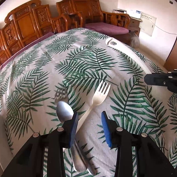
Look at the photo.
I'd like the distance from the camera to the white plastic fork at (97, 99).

6.4 inches

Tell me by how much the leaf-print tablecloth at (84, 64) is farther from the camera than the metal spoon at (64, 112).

3.8 inches

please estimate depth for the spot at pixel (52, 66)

9.1 inches

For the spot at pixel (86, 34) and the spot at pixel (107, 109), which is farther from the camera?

the spot at pixel (86, 34)

